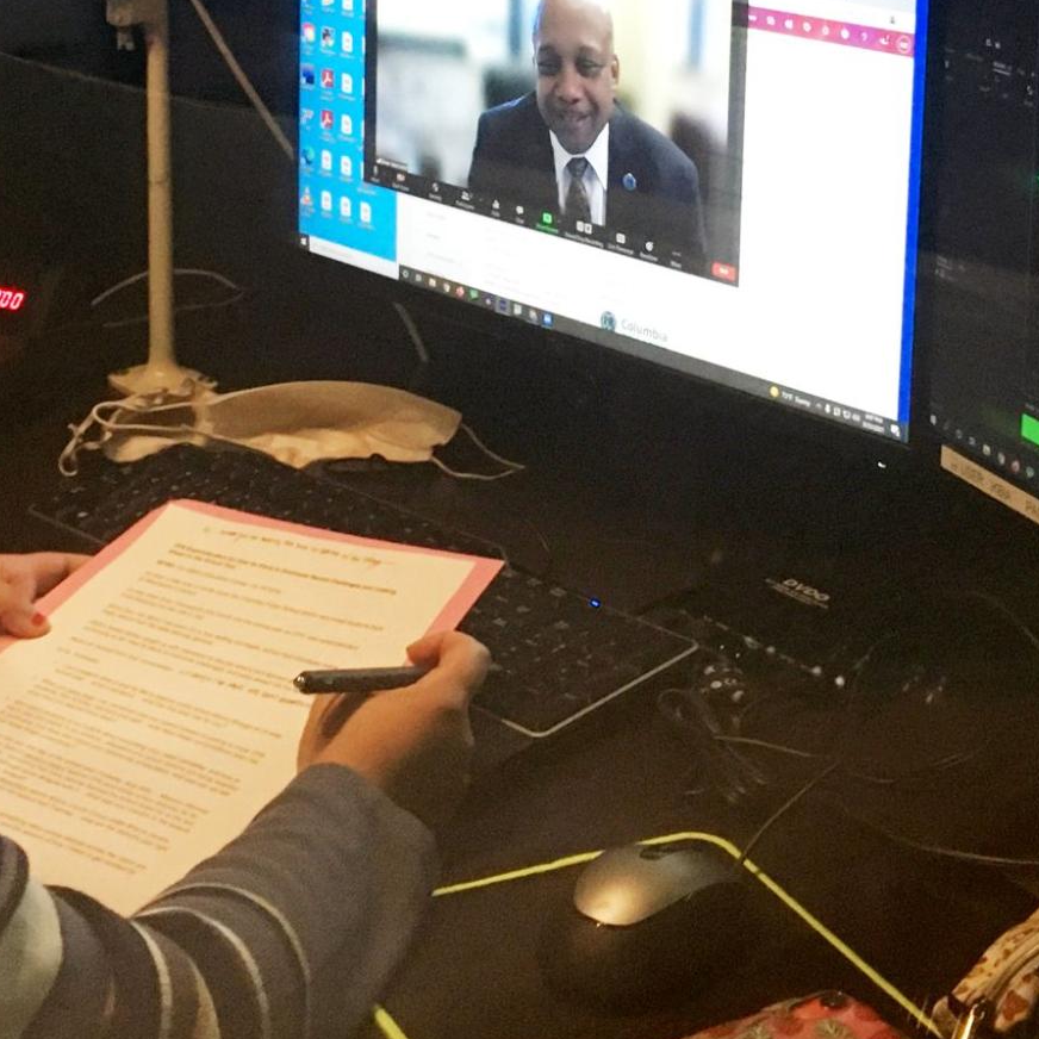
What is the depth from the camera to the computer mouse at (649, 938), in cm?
83.0
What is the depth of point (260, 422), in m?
1.386
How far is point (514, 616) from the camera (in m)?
1.101
